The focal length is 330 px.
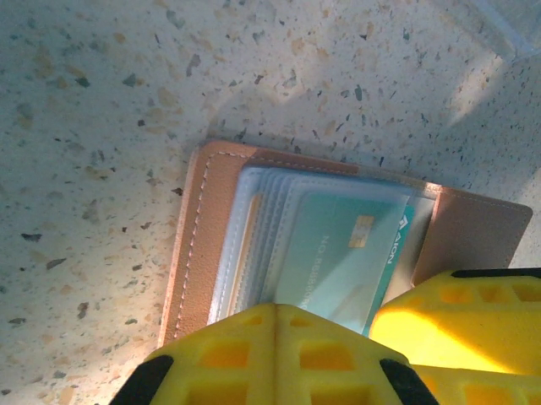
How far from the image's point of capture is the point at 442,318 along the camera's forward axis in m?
0.108

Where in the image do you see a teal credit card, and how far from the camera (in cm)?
(338, 254), 9.9 cm

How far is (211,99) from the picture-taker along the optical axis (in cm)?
7.7

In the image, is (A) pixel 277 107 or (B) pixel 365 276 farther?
(B) pixel 365 276

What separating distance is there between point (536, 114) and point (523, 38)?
0.058 meters

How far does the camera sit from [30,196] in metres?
0.063

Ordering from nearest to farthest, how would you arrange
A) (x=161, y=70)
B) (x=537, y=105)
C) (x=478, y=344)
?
(x=161, y=70) → (x=478, y=344) → (x=537, y=105)

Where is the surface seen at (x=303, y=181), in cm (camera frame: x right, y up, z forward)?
(0.8, 0.5, 8.2)

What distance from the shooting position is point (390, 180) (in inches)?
4.63

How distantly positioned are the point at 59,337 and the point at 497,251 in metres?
0.183

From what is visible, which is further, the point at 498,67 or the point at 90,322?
the point at 498,67

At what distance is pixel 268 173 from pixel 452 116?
10.0 centimetres

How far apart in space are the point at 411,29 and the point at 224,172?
0.080 m

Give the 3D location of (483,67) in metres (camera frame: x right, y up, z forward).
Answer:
(0.091, 0.058, 0.139)

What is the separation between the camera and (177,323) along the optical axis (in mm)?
90

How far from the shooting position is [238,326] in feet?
0.249

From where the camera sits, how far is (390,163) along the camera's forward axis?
12.4cm

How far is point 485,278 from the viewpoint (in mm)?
120
